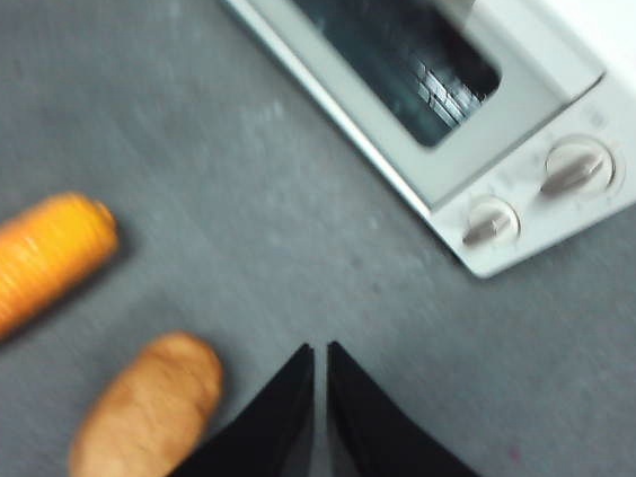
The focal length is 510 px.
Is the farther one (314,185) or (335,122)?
(335,122)

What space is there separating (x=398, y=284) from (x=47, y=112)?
28.3cm

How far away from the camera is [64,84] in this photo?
1.200ft

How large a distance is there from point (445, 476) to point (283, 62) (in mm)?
394

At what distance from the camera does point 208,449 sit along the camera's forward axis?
0.077 meters

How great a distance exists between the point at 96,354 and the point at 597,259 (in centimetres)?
44.7

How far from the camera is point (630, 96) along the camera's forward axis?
25.0 centimetres

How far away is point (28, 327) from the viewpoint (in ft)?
0.965

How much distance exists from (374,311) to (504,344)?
0.117 metres

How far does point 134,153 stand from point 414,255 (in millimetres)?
230

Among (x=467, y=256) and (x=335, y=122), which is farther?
(x=335, y=122)

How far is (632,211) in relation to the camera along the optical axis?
0.545 meters

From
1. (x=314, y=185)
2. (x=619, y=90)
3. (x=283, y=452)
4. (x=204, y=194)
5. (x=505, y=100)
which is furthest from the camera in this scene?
(x=314, y=185)

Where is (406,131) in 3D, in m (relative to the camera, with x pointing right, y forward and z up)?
(0.065, 0.371, 0.078)

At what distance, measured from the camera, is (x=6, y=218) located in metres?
0.314

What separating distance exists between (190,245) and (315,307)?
0.099 metres

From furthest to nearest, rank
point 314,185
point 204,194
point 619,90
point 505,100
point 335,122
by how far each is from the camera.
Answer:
1. point 335,122
2. point 314,185
3. point 204,194
4. point 505,100
5. point 619,90

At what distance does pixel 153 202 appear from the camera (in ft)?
1.162

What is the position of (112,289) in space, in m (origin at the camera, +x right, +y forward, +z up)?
(-0.129, 0.320, -0.032)

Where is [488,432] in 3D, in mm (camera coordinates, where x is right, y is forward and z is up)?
(126, 377, -143)

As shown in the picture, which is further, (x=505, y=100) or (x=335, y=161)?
(x=335, y=161)

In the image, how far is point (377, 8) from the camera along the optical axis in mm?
332

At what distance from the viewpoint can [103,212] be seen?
11.80 inches
